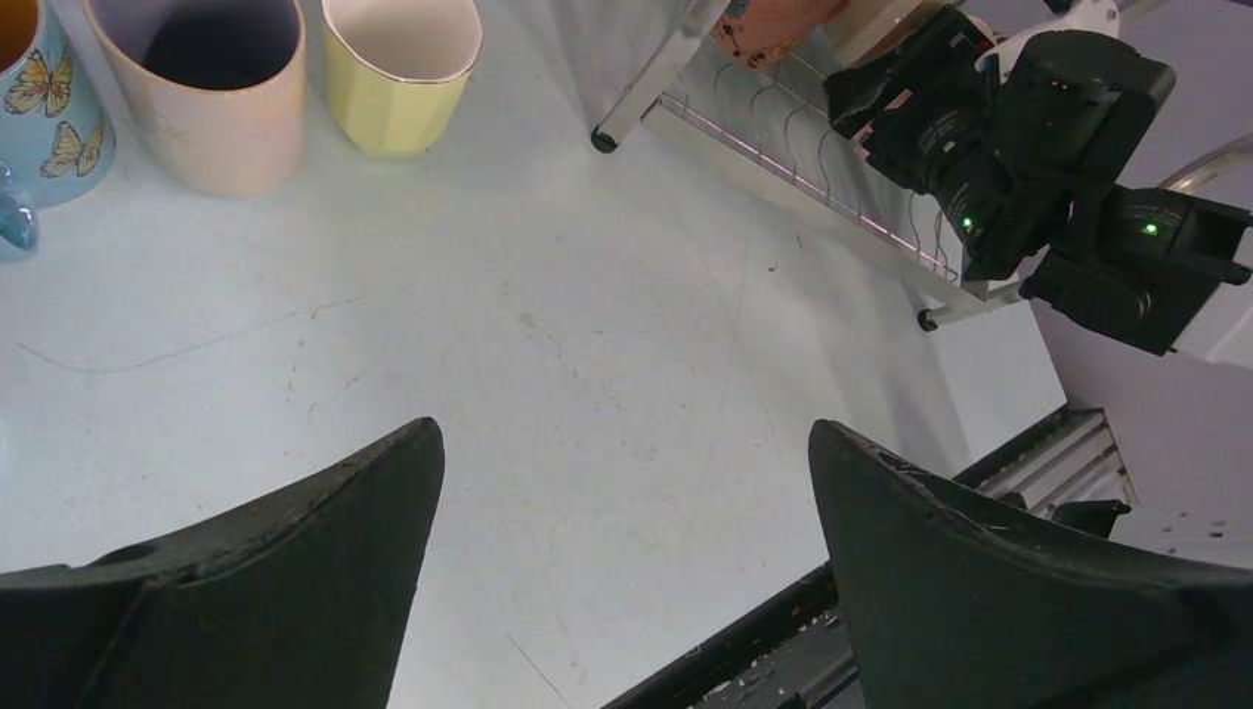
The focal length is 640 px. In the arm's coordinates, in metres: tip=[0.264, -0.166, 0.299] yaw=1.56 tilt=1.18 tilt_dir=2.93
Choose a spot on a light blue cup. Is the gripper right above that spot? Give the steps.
Light blue cup: at (58, 141)
Spot straight below the gripper: (424, 487)
Offset right in the picture ≈ -0.193 m
Offset up in the picture ≈ 0.156 m
Picture right, in the arm's axes = (cos(yaw), sin(yaw)) = (cos(1.56), sin(1.56)) = (0.011, 1.000)
Picture up, in the arm's axes = (-sin(yaw), cos(yaw)) = (-1.000, 0.011)
Move = offset right × picture right + offset up × picture up = -0.193 × (0.011, 1.000) + 0.156 × (-1.000, 0.011) = (-0.158, -0.191) m
Target = tip + move = (0.264, -0.166) + (-0.158, -0.191) = (0.106, -0.357) m
Distance to move = √((-0.158)² + (-0.191)²) = 0.248 m
Lined up (within 0.02 m)? 0.248 ≥ 0.02, so no
